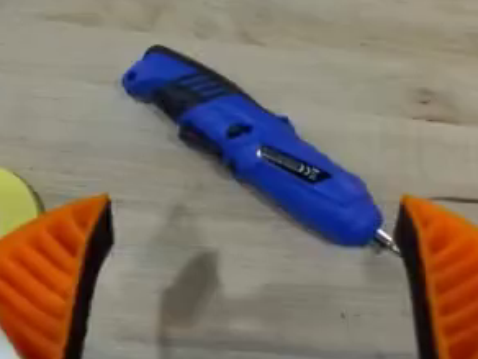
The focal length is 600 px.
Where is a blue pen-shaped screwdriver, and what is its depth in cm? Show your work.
Pixel: (254, 151)
Edge pixels: (243, 181), (287, 120)
Span in pixels = √((287 − 243)² + (181 − 120)²) = 75 px
Physical span ≈ 5.2 cm
Distance from the camera = focal length × physical span / span in pixels = 600 × 5.2 / 75 = 41.6 cm
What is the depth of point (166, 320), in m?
0.416
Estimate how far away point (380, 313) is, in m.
0.426
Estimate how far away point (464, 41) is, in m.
0.476
